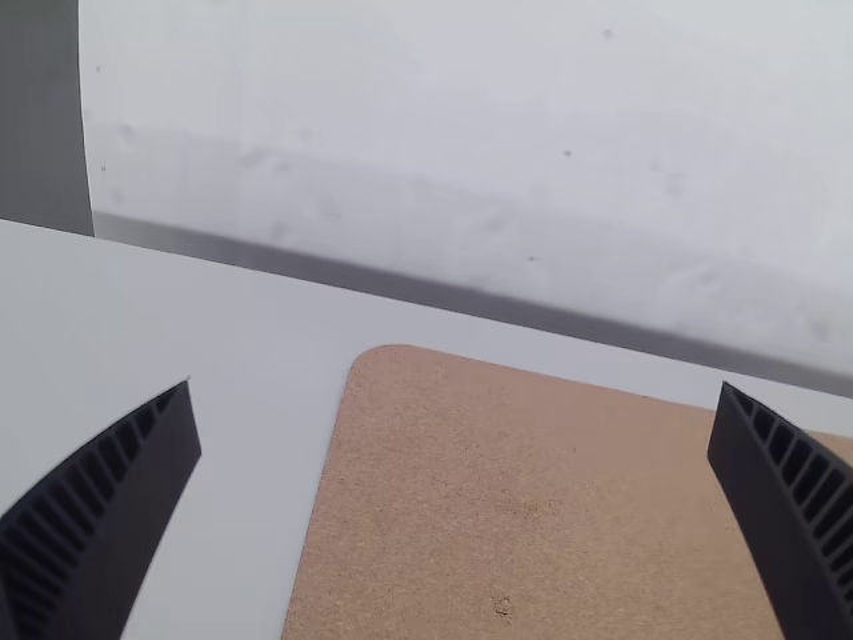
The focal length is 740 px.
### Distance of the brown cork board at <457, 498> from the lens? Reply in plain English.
The brown cork board at <457, 498> sits about 450 mm away.

